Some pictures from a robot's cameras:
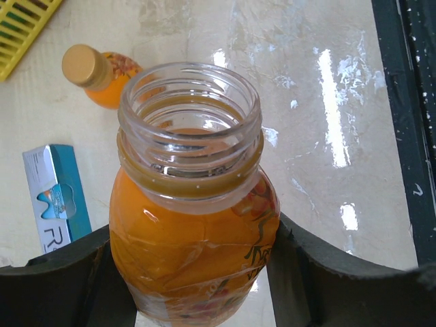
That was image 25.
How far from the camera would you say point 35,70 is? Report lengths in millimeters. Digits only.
403
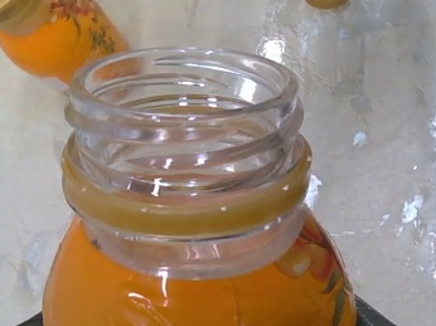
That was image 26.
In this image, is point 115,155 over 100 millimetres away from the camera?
Nope
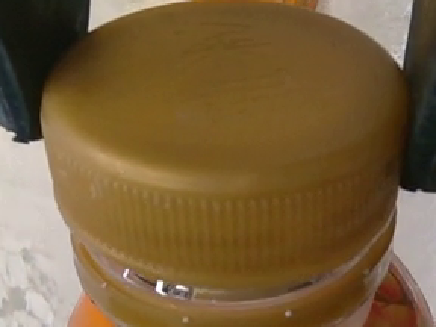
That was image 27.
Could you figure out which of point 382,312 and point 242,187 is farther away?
point 382,312
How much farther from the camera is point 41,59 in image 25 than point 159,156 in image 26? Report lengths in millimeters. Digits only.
330
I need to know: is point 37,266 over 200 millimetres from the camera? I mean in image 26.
Yep
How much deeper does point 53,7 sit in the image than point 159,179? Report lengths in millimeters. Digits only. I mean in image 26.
234
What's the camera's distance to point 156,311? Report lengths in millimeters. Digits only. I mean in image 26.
71
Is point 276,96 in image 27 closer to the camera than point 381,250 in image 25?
Yep
